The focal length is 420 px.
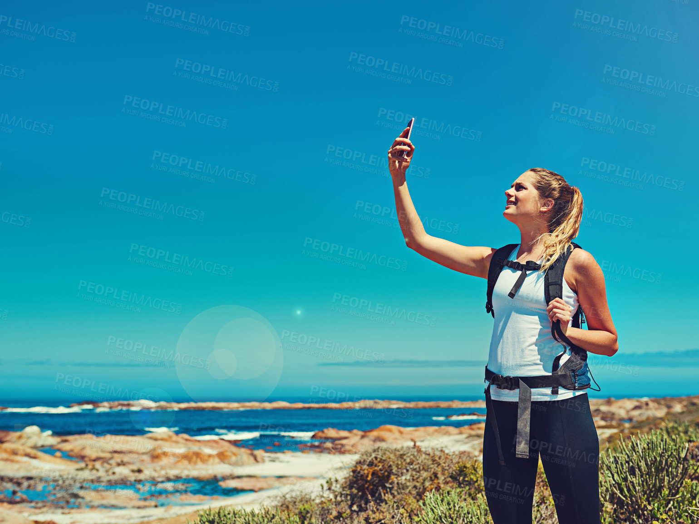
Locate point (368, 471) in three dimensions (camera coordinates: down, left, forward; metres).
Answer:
(2.57, -0.24, 5.19)

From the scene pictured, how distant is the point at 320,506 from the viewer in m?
5.24

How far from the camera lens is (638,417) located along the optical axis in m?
19.0

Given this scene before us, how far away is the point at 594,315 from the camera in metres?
1.56

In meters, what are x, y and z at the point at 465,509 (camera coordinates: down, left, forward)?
(1.93, -0.91, 3.28)

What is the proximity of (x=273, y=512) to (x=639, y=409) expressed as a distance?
22130 millimetres

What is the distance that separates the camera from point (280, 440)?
97.6 feet

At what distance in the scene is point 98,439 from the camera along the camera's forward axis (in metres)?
29.8

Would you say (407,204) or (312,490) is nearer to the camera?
(407,204)

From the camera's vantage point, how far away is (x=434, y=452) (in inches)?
216

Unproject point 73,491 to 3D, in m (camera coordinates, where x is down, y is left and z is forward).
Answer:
(8.86, 10.66, 16.52)

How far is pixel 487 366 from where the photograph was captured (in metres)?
1.75

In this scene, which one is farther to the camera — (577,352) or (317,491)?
(317,491)

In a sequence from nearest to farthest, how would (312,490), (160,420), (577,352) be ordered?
(577,352) → (312,490) → (160,420)

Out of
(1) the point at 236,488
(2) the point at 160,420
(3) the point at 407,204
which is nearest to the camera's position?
(3) the point at 407,204

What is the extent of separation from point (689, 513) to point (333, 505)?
144 inches

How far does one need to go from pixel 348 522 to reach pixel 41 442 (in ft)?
100

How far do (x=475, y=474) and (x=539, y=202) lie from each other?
4.33 metres

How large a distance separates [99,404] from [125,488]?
36.5 meters

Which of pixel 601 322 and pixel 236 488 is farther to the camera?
pixel 236 488

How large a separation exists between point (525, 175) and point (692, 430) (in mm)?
7801

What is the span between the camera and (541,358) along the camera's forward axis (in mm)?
1529

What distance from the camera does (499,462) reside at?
162 centimetres
